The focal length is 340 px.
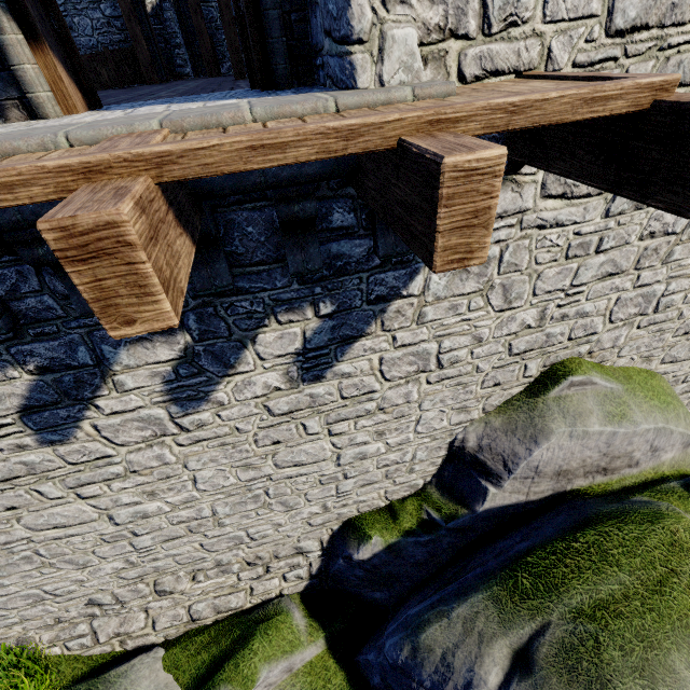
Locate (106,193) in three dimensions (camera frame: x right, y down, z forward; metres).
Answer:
(-0.96, -0.61, 1.39)

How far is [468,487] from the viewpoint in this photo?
6.43 m

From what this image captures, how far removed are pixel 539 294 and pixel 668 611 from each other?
423 centimetres

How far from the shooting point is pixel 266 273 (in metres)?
3.40

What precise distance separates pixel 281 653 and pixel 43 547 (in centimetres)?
473

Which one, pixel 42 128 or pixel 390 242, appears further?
pixel 390 242

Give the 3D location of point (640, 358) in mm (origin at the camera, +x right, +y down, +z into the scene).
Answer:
(5170, 235, 6027)

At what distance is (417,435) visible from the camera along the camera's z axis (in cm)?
581

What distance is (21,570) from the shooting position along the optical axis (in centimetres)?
547

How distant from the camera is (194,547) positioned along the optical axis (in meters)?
6.32

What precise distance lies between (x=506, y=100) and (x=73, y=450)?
17.8 feet

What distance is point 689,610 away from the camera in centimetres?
428

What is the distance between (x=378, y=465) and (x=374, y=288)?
360 cm

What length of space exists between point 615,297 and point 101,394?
6.68 metres

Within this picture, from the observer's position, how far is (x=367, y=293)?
12.6 ft

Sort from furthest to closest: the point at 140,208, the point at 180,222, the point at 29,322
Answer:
the point at 29,322, the point at 180,222, the point at 140,208

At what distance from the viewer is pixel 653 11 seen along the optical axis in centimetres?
281

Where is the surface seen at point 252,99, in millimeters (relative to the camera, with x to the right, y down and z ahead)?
(-719, -1913, 2691)

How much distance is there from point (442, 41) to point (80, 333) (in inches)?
158

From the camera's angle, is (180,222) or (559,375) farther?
(559,375)

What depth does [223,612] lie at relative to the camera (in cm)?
749

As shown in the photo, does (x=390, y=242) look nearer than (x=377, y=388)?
Yes

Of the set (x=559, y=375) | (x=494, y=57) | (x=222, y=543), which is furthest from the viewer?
(x=222, y=543)
